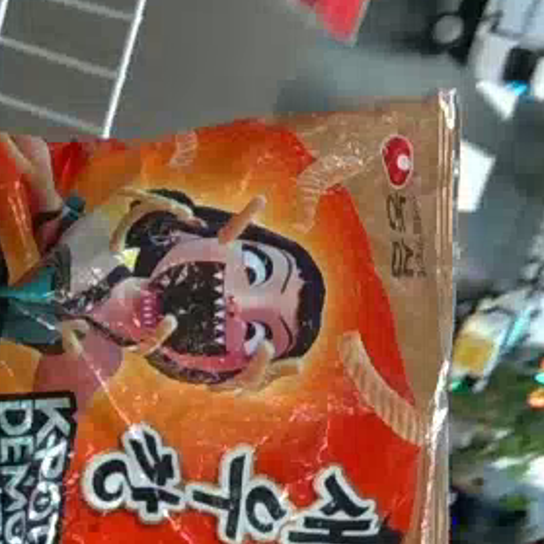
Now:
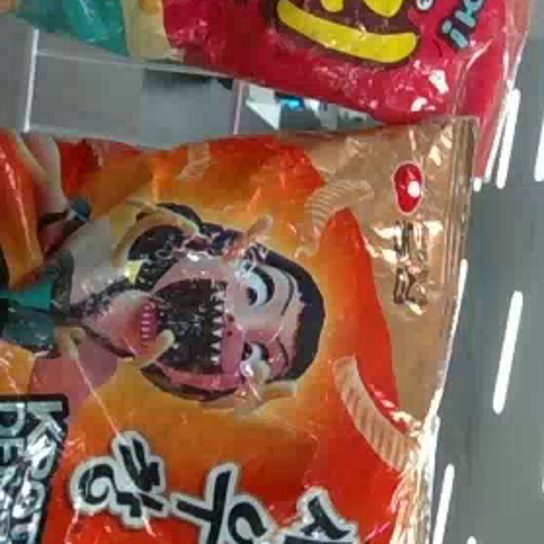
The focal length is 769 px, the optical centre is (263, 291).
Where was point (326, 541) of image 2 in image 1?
moved
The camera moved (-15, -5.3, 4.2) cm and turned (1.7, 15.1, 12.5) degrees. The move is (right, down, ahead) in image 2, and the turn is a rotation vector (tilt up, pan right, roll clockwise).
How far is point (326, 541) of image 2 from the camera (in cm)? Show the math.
In image 1: it moved, so can't triangulate
Depth ≈ 21.8 cm
